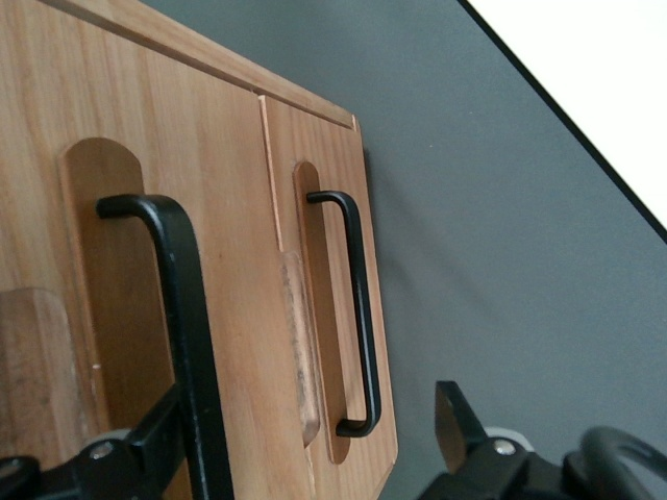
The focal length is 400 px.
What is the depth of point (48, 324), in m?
0.121
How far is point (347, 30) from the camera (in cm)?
38.5
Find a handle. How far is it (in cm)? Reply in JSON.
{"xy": [165, 219], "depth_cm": 12.6}
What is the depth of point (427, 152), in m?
0.367
